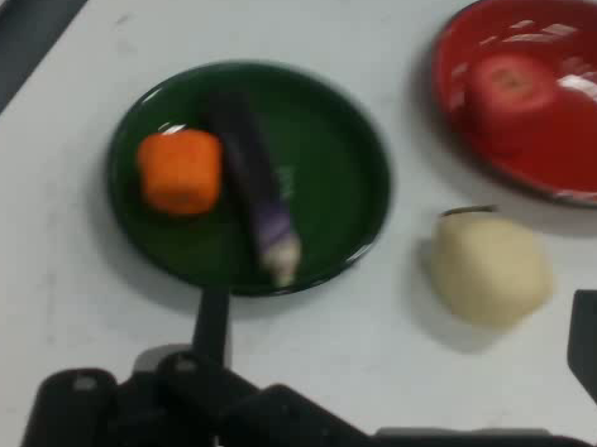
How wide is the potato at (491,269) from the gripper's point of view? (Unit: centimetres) 8.2
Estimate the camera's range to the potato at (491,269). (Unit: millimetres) 517
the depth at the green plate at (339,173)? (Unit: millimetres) 609
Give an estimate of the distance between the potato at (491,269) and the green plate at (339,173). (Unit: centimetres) 14.6
